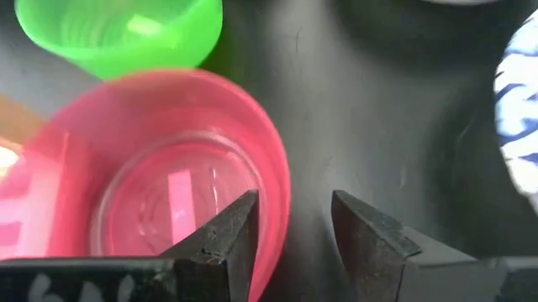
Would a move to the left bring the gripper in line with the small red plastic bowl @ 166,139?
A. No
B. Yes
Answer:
B
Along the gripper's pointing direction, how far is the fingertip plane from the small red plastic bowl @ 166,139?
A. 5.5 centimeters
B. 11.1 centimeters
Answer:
A
